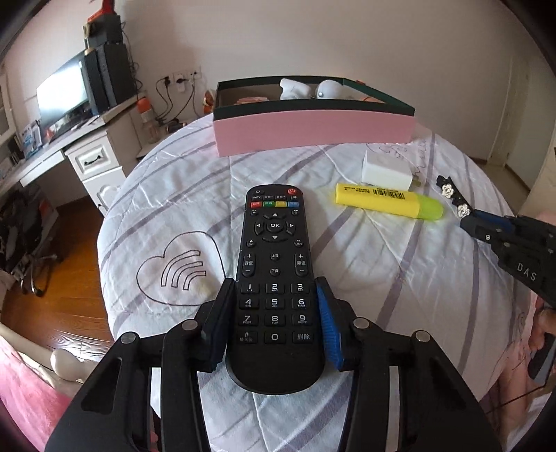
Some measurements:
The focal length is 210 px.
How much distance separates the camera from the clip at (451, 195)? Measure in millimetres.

The clip at (451, 195) sits about 170 mm away.

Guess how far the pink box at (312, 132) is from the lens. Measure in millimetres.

Looks like 232 mm.

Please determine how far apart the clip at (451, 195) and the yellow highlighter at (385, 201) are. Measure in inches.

I'd say 4.2 in.

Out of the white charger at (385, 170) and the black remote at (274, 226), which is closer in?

The black remote is nearer the lens.

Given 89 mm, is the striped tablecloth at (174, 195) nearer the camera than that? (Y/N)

N

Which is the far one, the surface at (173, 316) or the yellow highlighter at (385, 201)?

The yellow highlighter at (385, 201) is farther.

